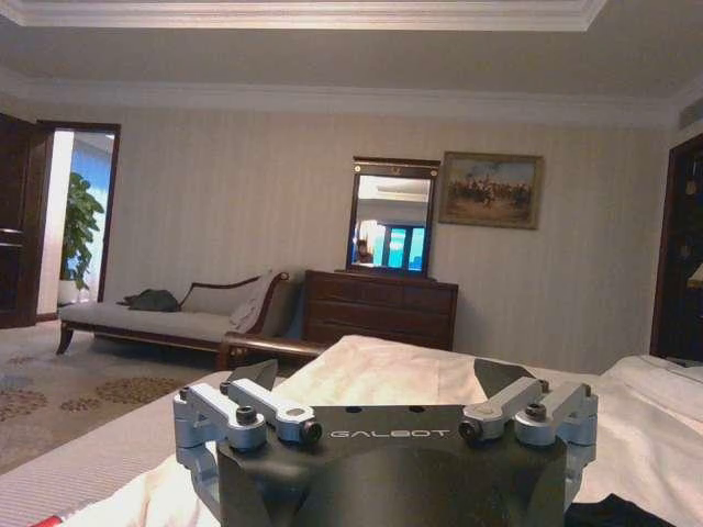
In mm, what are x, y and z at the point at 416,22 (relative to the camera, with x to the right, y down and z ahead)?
(408, -1546, 2713)

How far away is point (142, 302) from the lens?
367.3cm

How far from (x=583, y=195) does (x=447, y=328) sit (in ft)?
5.228

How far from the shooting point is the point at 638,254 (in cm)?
339.9

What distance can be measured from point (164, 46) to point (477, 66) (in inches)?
92.63

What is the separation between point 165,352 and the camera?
3.741 metres

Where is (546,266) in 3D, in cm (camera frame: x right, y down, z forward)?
(157.5, -1.7, 350.2)

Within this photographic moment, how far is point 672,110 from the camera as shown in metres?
3.357

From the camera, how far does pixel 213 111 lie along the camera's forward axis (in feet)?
13.041

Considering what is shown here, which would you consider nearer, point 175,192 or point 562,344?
point 562,344

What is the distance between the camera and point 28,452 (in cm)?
182.0

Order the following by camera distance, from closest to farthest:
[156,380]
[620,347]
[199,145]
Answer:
[156,380] → [620,347] → [199,145]

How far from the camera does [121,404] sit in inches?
97.55

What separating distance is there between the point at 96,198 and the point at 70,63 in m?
1.323

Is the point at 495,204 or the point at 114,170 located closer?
the point at 495,204

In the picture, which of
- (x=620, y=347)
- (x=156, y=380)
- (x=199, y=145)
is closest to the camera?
(x=156, y=380)

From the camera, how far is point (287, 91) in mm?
3869

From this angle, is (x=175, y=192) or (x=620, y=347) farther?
(x=175, y=192)

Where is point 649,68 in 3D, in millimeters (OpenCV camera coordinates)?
(2050, -1376, 2965)

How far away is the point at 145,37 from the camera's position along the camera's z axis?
3.187m

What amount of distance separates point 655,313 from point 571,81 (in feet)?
6.157

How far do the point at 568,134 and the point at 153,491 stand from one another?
3.830m

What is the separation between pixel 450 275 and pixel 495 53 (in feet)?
5.496
